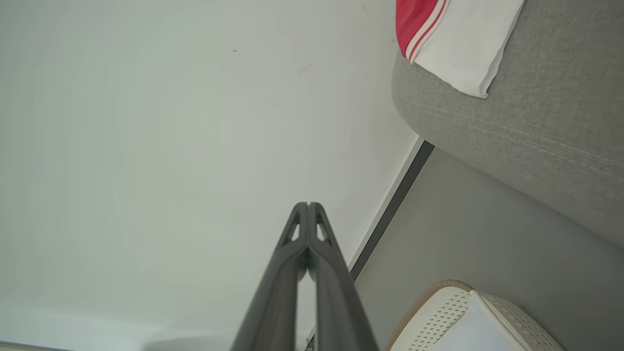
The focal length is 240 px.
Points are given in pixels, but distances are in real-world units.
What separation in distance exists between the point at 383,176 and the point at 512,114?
22.06 inches

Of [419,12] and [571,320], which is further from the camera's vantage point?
[571,320]

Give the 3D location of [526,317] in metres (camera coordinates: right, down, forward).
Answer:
(0.351, 0.202, 0.368)

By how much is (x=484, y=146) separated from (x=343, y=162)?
0.477 m

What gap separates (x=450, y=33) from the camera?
22.4 cm

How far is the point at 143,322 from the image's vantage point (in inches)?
35.24

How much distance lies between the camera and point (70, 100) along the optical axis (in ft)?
1.687

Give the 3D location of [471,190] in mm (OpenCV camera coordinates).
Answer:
(383, -8, 562)

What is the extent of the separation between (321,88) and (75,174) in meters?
0.672

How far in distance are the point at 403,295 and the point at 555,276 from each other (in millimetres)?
379

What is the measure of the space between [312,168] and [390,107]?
0.877 feet

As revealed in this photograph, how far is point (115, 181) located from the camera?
0.620 m

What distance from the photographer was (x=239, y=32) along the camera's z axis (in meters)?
0.508

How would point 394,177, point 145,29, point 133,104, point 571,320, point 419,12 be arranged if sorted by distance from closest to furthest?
point 419,12 → point 571,320 → point 145,29 → point 133,104 → point 394,177

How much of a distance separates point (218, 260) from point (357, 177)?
53.5cm

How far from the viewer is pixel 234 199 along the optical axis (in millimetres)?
702

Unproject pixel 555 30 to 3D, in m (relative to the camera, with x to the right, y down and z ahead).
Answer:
(0.157, -0.105, 0.141)

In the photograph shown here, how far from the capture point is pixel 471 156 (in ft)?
0.866

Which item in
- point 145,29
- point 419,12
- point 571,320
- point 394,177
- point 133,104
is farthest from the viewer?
point 394,177

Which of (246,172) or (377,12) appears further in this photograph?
(246,172)

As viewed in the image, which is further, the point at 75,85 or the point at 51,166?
the point at 51,166

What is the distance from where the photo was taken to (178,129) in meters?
0.585

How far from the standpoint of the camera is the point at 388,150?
0.696 m
